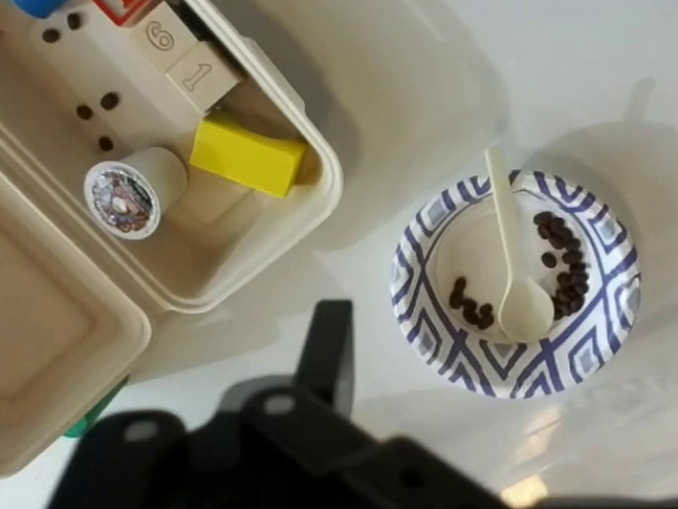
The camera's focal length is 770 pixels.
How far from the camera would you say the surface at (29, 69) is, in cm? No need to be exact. Its depth is about 51 cm.
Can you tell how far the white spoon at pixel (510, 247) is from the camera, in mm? I'd estimate 463 mm.
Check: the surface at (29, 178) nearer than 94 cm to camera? Yes
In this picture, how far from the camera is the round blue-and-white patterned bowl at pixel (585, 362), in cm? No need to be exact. The camera is 47 cm from the round blue-and-white patterned bowl at pixel (585, 362).
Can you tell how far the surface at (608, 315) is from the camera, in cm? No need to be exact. Its depth is about 46 cm.
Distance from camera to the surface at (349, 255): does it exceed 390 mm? Yes
